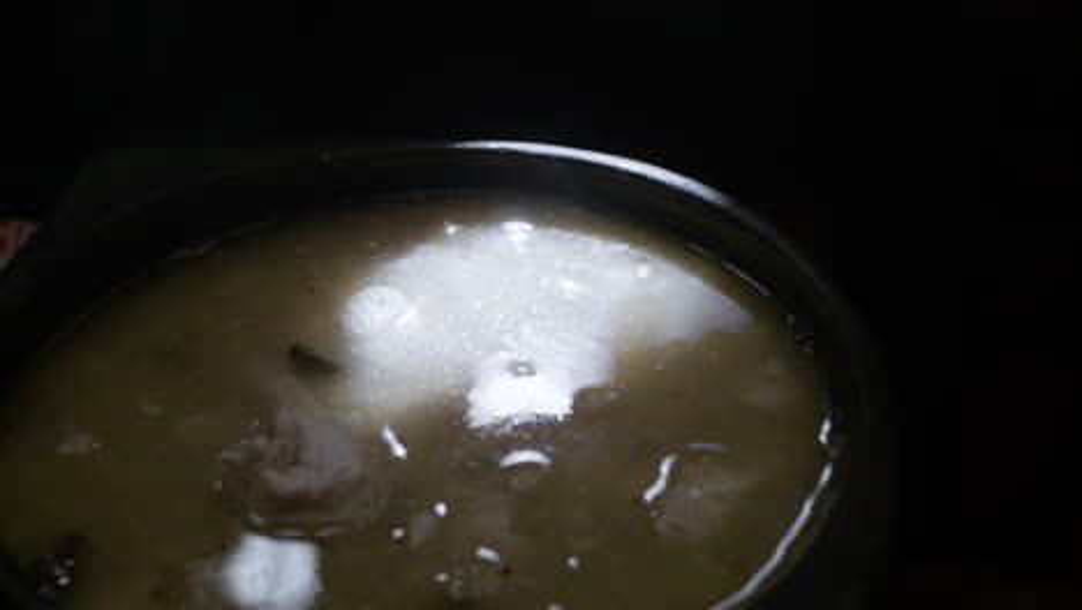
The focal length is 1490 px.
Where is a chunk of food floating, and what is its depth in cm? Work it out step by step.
Pixel: (304, 477)
Opposite edges: (223, 456), (384, 497)
Size in the image = √((384 - 223)² + (497 - 456)²) = 166 px
Physical size ≈ 4.0 cm
Distance from the camera = focal length × physical size / size in the image = 1490 × 4.0 / 166 = 35.9 cm
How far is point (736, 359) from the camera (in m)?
0.405
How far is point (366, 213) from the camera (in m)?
0.470
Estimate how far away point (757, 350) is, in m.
0.408
